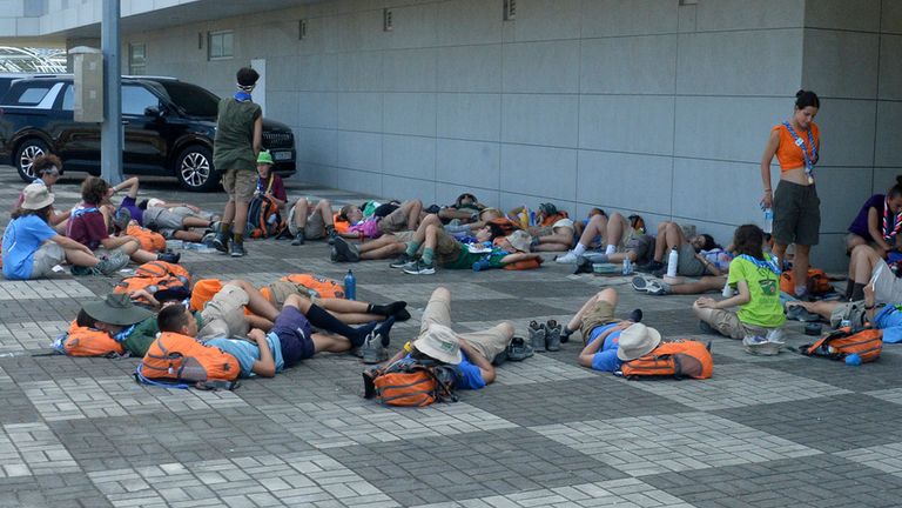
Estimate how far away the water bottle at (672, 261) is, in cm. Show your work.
Edges: (674, 249), (670, 277)
Actual size ≈ 28.5 cm
Size in the image = √((674 − 670)² + (277 − 249)²) = 28 px
Focal length ≈ 1260 px
Depth = focal length × actual size / size in the image = 1260 × 28.5 / 28 = 1282.5 cm
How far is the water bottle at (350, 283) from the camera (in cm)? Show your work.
Edges: (350, 269), (349, 299)
Actual size ≈ 24.9 cm
Size in the image = √((350 − 349)² + (299 − 269)²) = 30 px
Depth = focal length × actual size / size in the image = 1260 × 24.9 / 30 = 1045.8 cm
